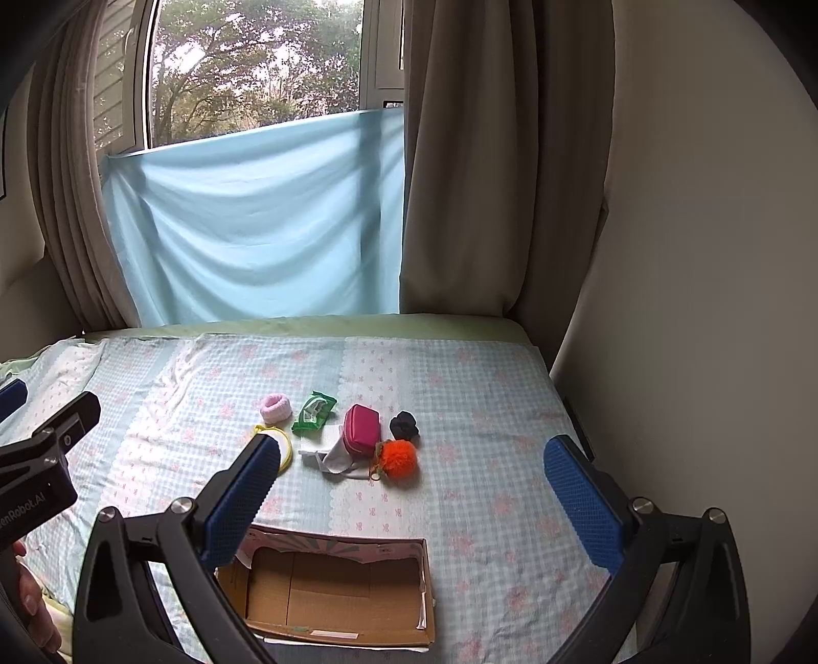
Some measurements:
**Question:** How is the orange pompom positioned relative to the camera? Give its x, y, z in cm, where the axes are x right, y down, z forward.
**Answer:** (-1.9, 19.5, 54.4)

